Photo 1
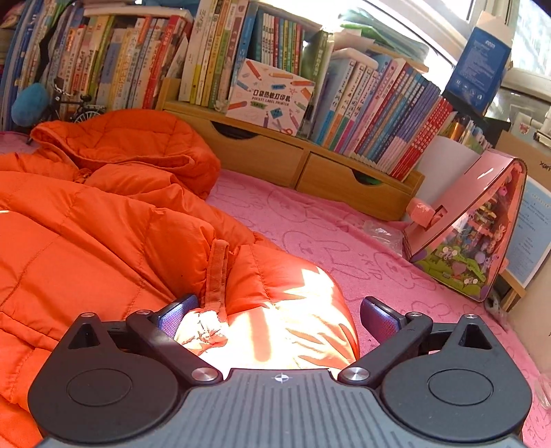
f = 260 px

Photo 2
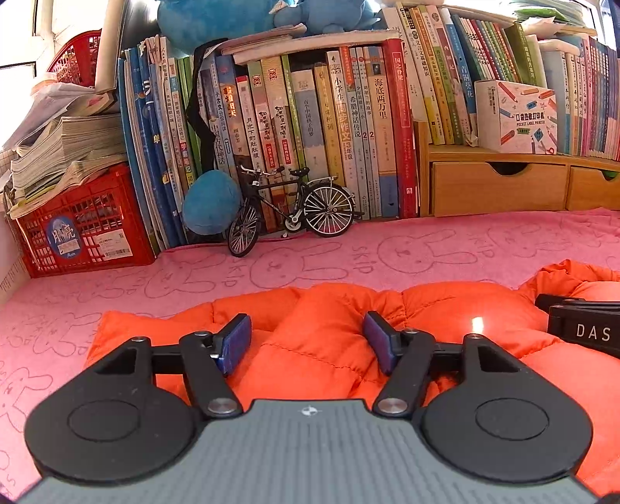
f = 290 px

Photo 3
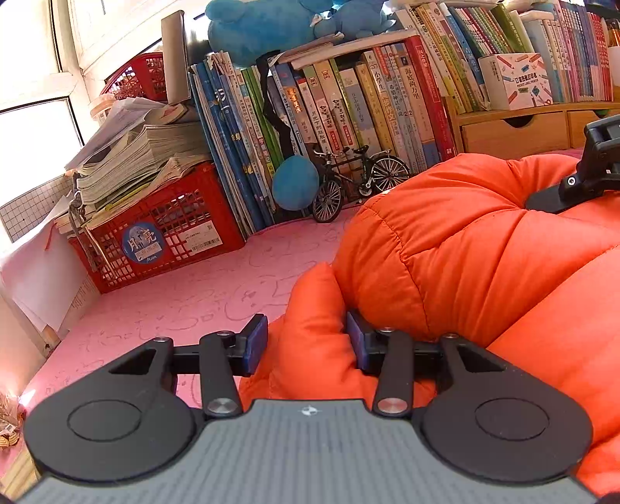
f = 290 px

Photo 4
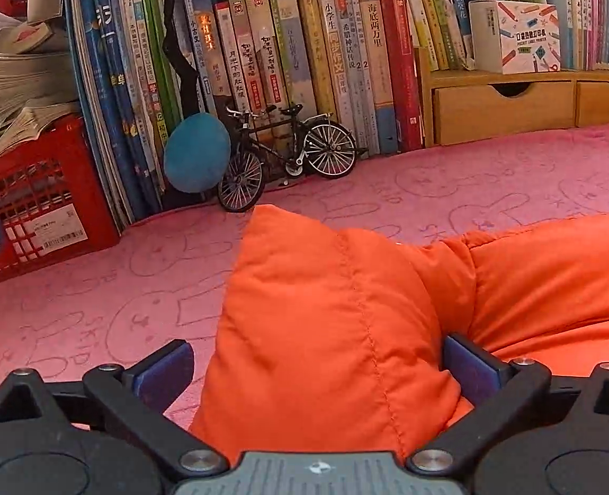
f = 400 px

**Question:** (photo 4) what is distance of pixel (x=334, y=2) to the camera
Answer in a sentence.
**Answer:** Relative to the camera, pixel (x=334, y=2) sits at a depth of 14.5 inches.

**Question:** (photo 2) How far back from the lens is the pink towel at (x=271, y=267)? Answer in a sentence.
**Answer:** In camera coordinates, the pink towel at (x=271, y=267) has a depth of 11.8 inches.

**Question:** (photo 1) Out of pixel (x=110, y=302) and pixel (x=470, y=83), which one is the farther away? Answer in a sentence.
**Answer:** Of pixel (x=110, y=302) and pixel (x=470, y=83), the one with the larger depth is pixel (x=470, y=83).

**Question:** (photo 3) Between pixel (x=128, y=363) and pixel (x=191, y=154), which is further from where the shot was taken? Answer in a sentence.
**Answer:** Given pixel (x=191, y=154) and pixel (x=128, y=363), the farther one from the lens is pixel (x=191, y=154).

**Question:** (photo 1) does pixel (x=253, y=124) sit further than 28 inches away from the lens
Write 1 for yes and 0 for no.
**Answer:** 0

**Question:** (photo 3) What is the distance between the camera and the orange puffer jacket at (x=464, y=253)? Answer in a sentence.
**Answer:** The image puts the orange puffer jacket at (x=464, y=253) at a depth of 4.2 inches.

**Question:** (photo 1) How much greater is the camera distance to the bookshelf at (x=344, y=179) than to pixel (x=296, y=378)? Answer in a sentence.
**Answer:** Taking pixel (x=296, y=378) as the reference, the bookshelf at (x=344, y=179) is farther away by 14.3 inches.

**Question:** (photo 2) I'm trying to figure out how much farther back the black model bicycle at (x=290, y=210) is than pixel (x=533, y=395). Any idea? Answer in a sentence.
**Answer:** The additional distance from the camera to the black model bicycle at (x=290, y=210), beyond pixel (x=533, y=395), is 12.2 inches.

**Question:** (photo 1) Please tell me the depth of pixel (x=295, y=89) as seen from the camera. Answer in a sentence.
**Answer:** Pixel (x=295, y=89) appears at a camera distance of 13.3 inches.

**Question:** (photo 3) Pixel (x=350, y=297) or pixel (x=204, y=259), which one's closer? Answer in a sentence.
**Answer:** Of pixel (x=350, y=297) and pixel (x=204, y=259), the one nearer the lens is pixel (x=350, y=297).

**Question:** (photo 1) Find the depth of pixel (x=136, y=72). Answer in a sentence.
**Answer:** The image puts pixel (x=136, y=72) at a depth of 11.9 inches.

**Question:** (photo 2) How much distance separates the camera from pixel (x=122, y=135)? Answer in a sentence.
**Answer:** The scene depth at pixel (x=122, y=135) is 12.7 inches.

